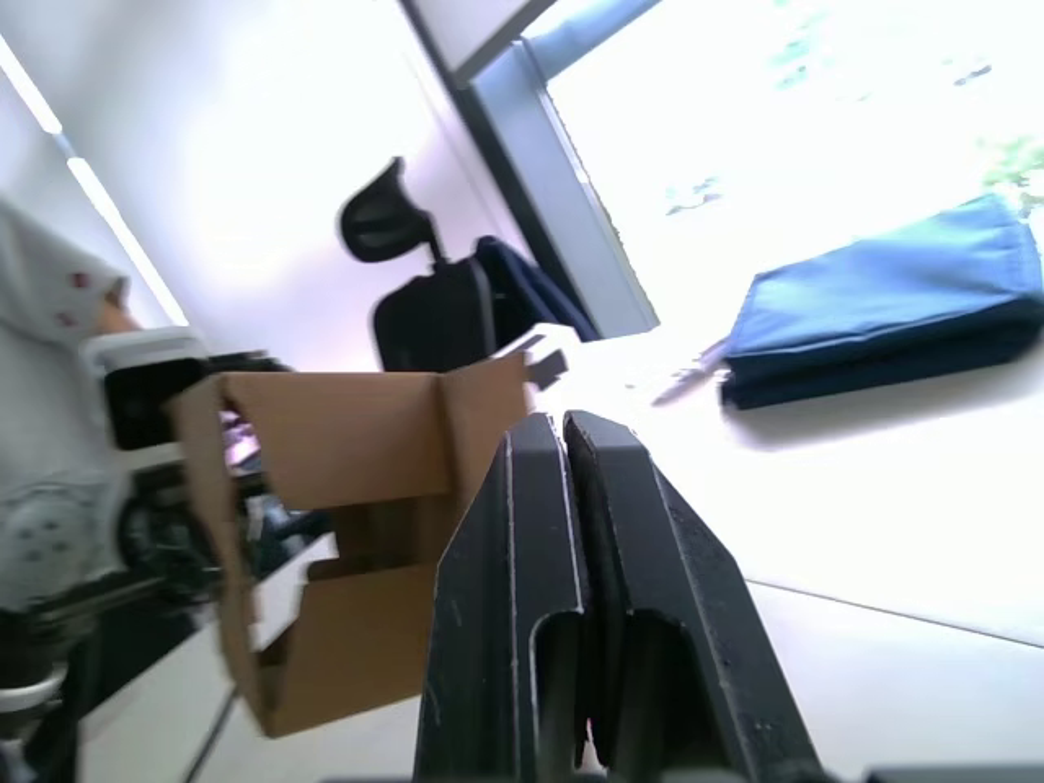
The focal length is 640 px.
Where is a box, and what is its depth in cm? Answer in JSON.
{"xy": [358, 488], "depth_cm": 17.9}
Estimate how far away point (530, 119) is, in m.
1.160
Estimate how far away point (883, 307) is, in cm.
47.5
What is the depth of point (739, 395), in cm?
54.0
